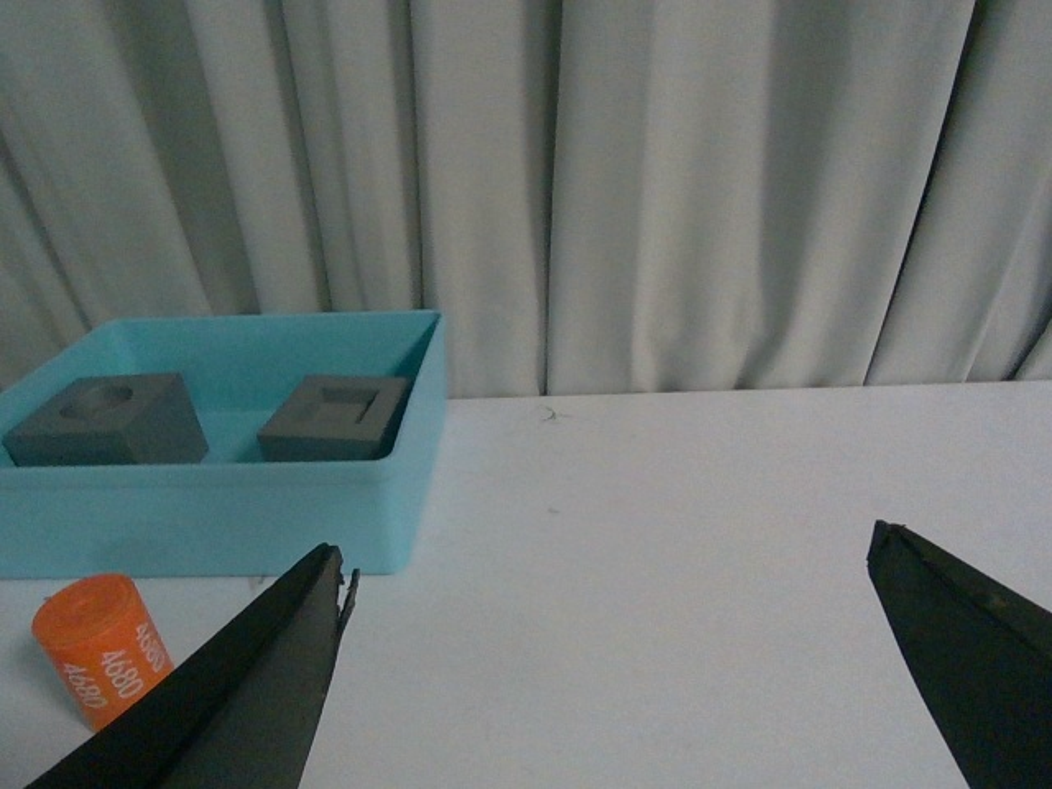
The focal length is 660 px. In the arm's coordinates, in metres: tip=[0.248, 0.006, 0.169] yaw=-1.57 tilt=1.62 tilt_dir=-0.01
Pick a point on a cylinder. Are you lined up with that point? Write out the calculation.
Cylinder: at (104, 650)
Where the gripper would land if lowered vertically: below the image
Error right in the image ≈ -0.225 m
Error up in the image ≈ 0.151 m
Image right, in the arm's axes = (cos(yaw), sin(yaw)) = (cos(-1.57), sin(-1.57)) = (0.001, -1.000)
Image up, in the arm's axes = (-sin(yaw), cos(yaw)) = (1.000, 0.001)
Move = error right × image right + error up × image up = -0.225 × (0.001, -1.000) + 0.151 × (1.000, 0.001) = (0.151, 0.225) m
New position = tip + move = (0.248, 0.006) + (0.151, 0.225) = (0.399, 0.231) m
Length of the move = √(0.151² + 0.225²) = 0.271 m
Lined up (within 0.02 m)? 0.271 ≥ 0.02, so no
